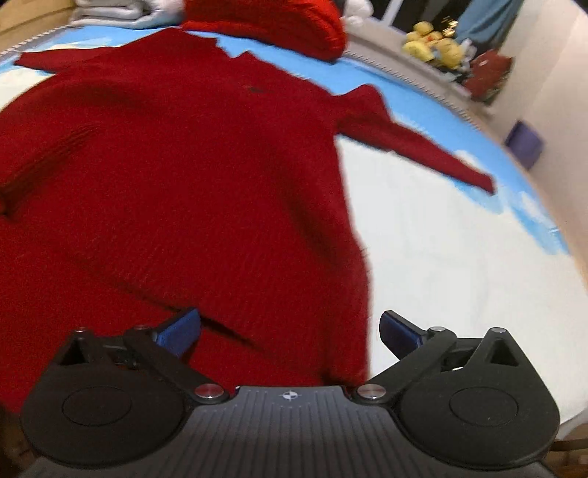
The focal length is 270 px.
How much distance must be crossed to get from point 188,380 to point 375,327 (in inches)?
6.28

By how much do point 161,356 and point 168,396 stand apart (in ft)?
0.069

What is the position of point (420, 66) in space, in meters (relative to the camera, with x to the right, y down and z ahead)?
(0.687, -0.948, 1.104)

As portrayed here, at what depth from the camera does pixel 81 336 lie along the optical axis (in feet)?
0.227

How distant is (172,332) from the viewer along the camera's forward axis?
96mm

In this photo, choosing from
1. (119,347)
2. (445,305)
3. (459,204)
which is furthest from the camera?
(459,204)

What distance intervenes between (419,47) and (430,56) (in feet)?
0.284

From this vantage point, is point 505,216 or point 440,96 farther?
point 440,96

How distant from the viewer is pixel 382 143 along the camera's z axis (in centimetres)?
39.5

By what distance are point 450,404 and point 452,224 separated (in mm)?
351

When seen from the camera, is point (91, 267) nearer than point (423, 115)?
Yes

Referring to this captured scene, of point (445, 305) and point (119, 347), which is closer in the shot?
point (119, 347)

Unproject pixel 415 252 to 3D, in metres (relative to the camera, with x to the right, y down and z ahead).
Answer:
(0.130, 0.007, 0.265)

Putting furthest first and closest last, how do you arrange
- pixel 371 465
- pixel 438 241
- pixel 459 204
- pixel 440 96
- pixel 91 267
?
pixel 440 96 > pixel 459 204 > pixel 438 241 > pixel 91 267 > pixel 371 465

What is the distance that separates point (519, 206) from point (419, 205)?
518 mm

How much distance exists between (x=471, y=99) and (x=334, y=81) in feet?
3.886

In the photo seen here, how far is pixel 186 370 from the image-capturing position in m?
0.065

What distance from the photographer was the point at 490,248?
33.7cm

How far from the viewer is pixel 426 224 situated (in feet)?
1.012

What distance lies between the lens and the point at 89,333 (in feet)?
0.240

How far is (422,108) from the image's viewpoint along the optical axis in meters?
0.806

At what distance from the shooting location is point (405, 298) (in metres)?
0.220

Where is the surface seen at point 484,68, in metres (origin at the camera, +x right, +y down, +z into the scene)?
(1.144, -1.043, 1.060)
